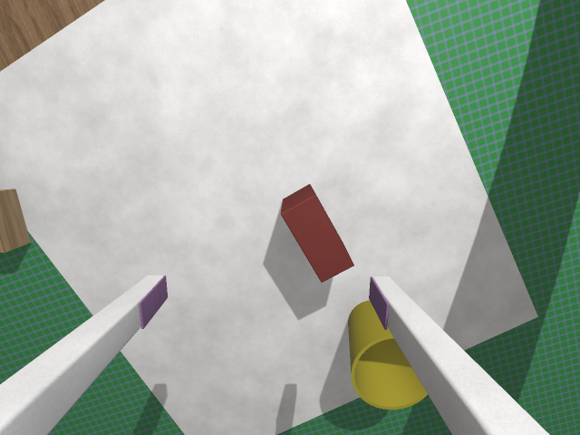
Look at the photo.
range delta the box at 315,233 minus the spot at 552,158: -5.3 cm
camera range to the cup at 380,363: 32.7 cm
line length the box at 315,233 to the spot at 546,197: 24.4 cm
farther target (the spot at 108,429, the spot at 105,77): the spot at 108,429
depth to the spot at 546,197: 32.1 cm
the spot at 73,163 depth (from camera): 31.6 cm
